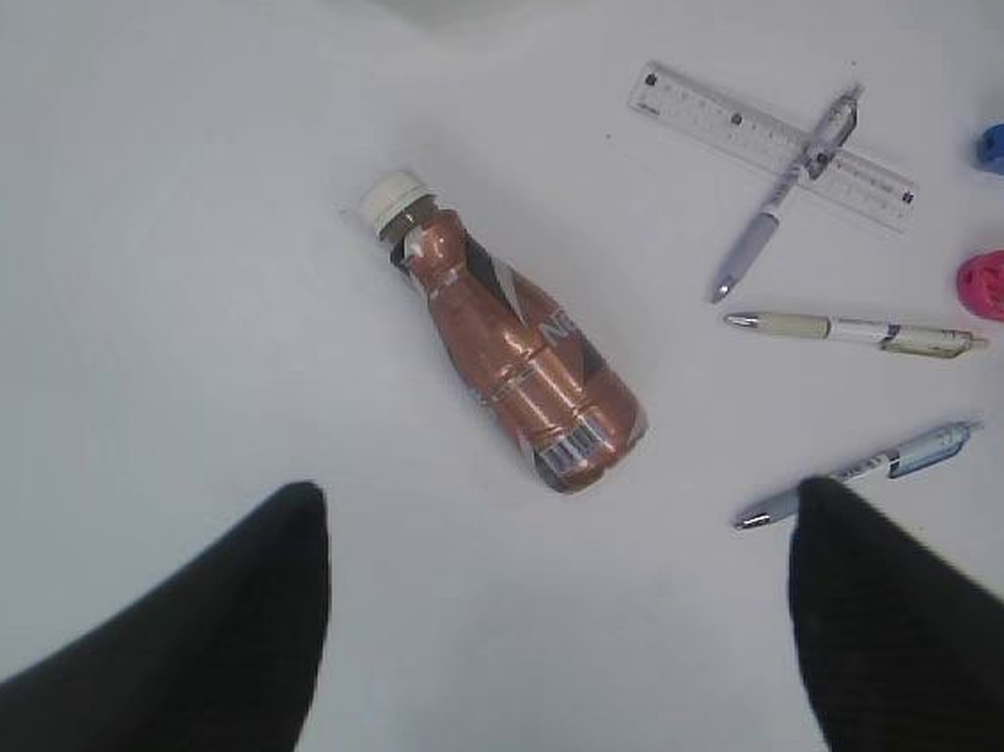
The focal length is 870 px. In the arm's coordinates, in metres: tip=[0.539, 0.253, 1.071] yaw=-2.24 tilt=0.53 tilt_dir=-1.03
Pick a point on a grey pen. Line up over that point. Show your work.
Grey pen: at (838, 121)
Going straight down, the gripper lands at: (424, 454)
Gap right in the picture ≈ 0.217 m
Gap up in the picture ≈ 0.179 m
Picture right, in the arm's axes = (cos(yaw), sin(yaw)) = (cos(-2.24), sin(-2.24)) = (-0.620, -0.784)
Picture up, in the arm's axes = (-sin(yaw), cos(yaw)) = (0.784, -0.620)
Move = gap right · picture right + gap up · picture up = 0.217 · (-0.620, -0.784) + 0.179 · (0.784, -0.620) = (0.006, -0.281) m
New position = tip + move = (0.539, 0.253) + (0.006, -0.281) = (0.545, -0.028) m
Distance to move = √(0.006² + (-0.281)²) = 0.281 m
Lined up already (within 0.02 m)? 0.281 ≥ 0.02, so no
